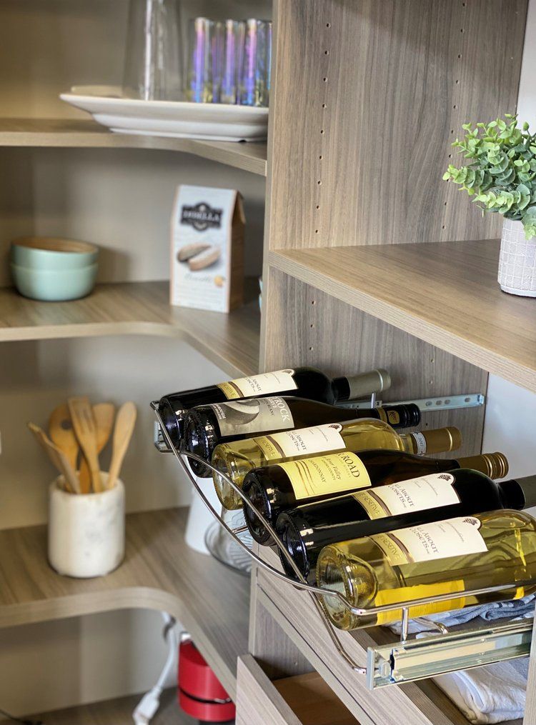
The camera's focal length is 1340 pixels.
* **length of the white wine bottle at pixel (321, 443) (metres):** 0.27
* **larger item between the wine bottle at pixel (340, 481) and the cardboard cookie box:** wine bottle
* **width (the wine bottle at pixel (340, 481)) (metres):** 0.09
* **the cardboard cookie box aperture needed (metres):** 0.11
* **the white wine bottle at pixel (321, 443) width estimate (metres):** 0.08
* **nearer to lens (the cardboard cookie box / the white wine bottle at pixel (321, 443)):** white wine bottle
